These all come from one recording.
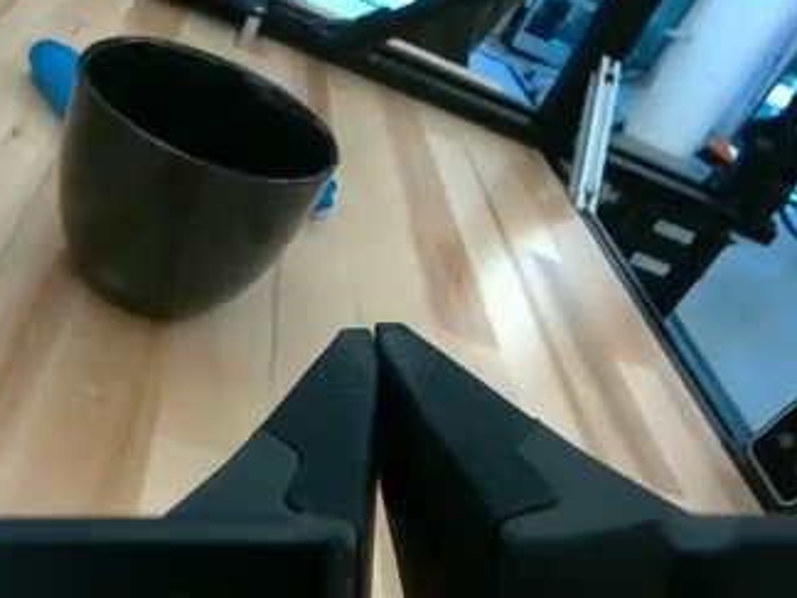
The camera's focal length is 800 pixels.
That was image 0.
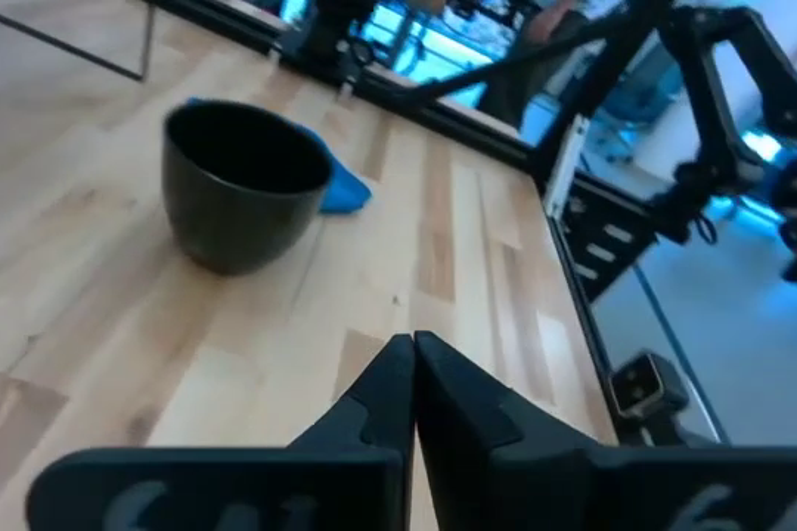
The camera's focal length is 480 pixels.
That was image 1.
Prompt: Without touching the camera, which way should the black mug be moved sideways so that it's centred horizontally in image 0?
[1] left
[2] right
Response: 2

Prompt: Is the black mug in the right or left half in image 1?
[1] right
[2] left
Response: 2

